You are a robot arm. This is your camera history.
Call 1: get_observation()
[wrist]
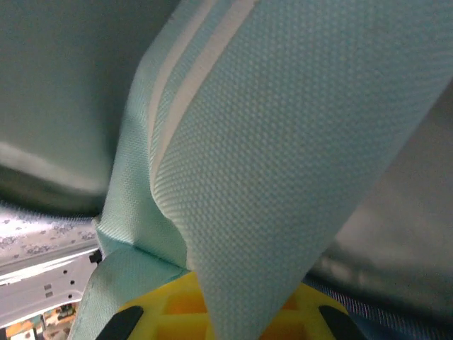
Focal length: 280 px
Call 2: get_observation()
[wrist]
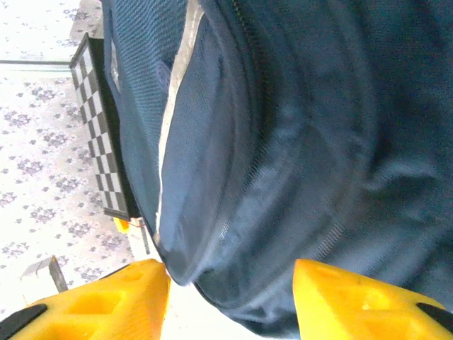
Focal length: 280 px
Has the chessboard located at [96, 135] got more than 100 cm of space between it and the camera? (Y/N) N
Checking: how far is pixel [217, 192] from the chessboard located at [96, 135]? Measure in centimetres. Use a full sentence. A string stretched from pixel [217, 192] to the chessboard located at [96, 135] would measure 54.0 cm.
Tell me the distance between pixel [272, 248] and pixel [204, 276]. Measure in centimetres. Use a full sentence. From pixel [272, 248] to pixel [204, 276] it is 10.1 cm.
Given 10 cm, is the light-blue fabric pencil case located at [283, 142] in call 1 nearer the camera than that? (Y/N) Y
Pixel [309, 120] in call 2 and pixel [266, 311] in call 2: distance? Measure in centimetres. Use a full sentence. As the crow flies, pixel [309, 120] in call 2 to pixel [266, 311] in call 2 is 14.2 cm.
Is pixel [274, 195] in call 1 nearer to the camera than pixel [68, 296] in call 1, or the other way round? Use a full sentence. Of pixel [274, 195] in call 1 and pixel [68, 296] in call 1, the one nearer the lens is pixel [274, 195] in call 1.
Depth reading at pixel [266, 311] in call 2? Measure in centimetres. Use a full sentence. Pixel [266, 311] in call 2 is at a depth of 18.6 cm.
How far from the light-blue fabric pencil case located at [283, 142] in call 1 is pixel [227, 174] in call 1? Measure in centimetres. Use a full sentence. A straight line from pixel [227, 174] in call 1 to the light-blue fabric pencil case located at [283, 142] in call 1 would be 1.4 cm long.
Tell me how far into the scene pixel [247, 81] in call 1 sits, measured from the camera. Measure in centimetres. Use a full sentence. Pixel [247, 81] in call 1 sits 6.0 cm from the camera.
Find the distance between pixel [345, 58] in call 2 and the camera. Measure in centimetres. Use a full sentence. Pixel [345, 58] in call 2 lies at roughly 8.7 cm from the camera.
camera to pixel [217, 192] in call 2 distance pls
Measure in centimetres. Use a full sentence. Pixel [217, 192] in call 2 lies at roughly 13.1 cm from the camera.
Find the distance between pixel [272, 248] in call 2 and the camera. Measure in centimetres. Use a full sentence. Pixel [272, 248] in call 2 sits 14.2 cm from the camera.
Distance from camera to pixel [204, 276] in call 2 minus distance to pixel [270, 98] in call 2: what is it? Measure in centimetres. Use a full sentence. Depth-wise, pixel [204, 276] in call 2 exceeds pixel [270, 98] in call 2 by 12.2 cm.
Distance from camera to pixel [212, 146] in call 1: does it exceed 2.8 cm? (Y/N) Y
